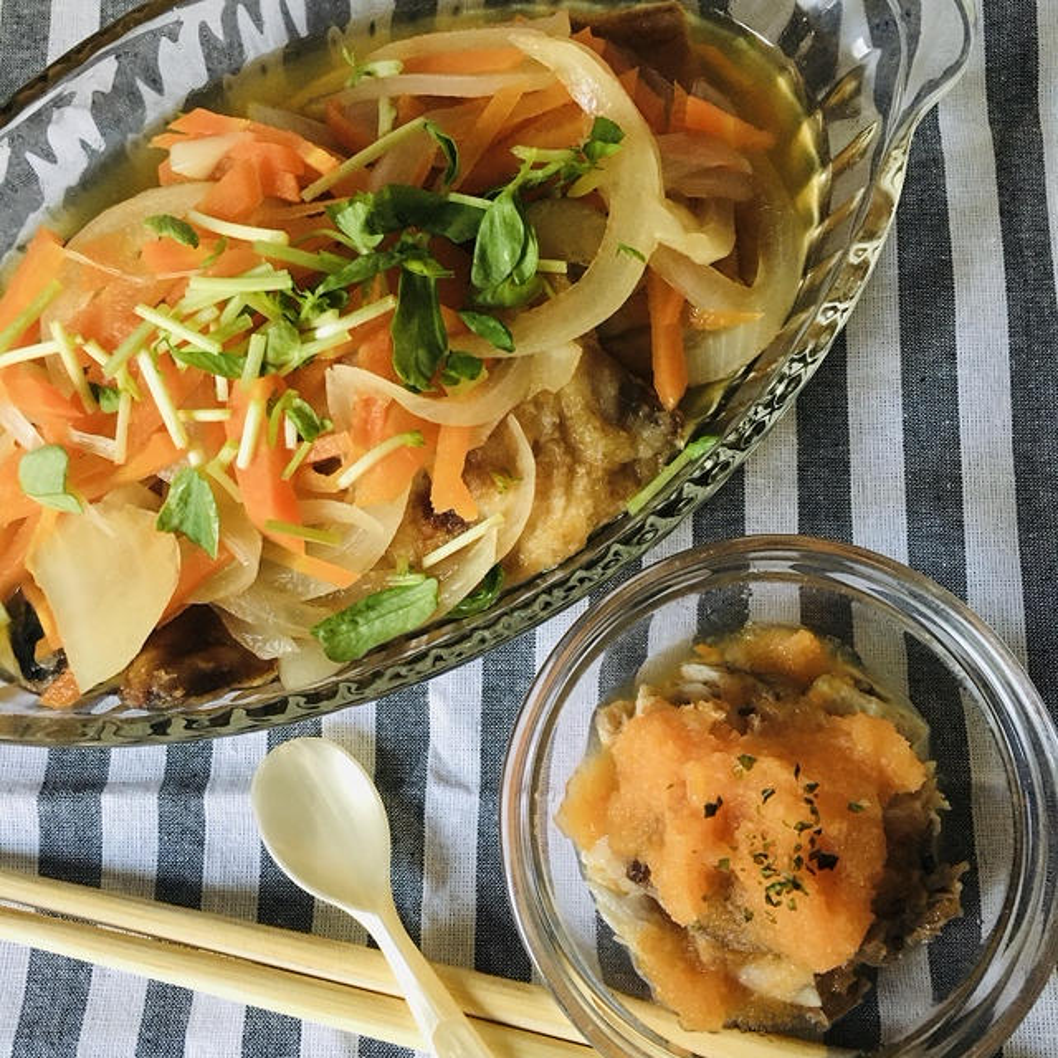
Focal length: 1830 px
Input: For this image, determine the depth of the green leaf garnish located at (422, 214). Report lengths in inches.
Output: 14
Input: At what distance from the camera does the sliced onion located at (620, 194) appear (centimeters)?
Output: 36
